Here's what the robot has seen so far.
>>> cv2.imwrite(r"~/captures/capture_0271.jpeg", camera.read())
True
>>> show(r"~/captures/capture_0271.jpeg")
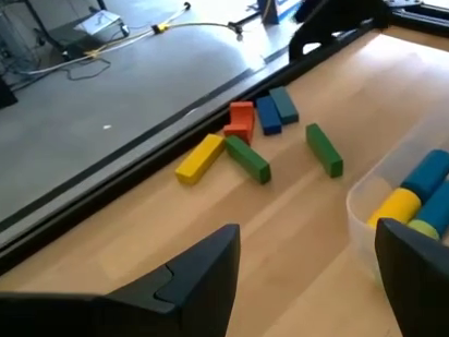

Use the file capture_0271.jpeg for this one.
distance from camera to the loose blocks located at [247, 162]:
0.414 metres
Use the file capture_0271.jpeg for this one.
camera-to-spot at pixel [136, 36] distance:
3.124 metres
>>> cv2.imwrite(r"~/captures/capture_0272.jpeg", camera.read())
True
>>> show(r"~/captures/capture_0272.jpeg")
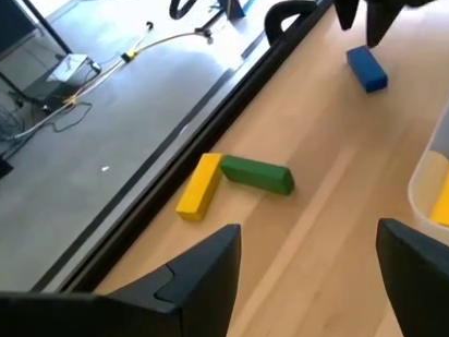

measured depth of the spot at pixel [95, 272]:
0.350 metres
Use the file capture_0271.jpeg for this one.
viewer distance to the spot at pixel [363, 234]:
0.261 metres
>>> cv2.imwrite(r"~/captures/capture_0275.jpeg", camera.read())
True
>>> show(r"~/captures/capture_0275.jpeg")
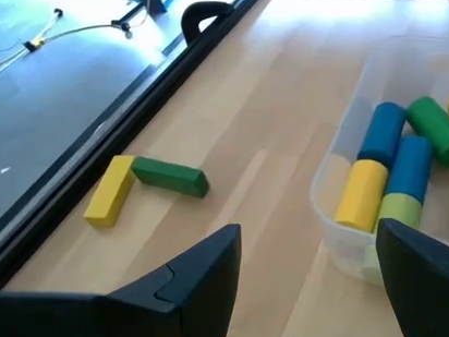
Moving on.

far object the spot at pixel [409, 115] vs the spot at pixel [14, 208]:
The spot at pixel [14, 208]
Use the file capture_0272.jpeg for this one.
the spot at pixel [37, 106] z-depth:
2.958 metres
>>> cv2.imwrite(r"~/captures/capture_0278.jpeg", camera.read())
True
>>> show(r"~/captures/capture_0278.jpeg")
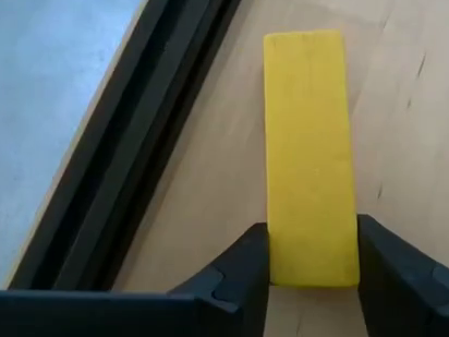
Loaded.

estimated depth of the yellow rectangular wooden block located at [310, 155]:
0.098 metres
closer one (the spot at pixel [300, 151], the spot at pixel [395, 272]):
The spot at pixel [395, 272]
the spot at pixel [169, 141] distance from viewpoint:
0.120 metres
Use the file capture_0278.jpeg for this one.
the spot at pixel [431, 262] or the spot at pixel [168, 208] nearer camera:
The spot at pixel [431, 262]
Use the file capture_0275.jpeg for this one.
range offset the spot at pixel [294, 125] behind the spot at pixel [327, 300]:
0.125 metres
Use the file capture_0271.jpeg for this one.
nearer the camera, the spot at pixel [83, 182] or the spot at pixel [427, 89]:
The spot at pixel [427, 89]
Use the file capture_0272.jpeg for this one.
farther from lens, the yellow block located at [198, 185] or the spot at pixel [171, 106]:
The spot at pixel [171, 106]
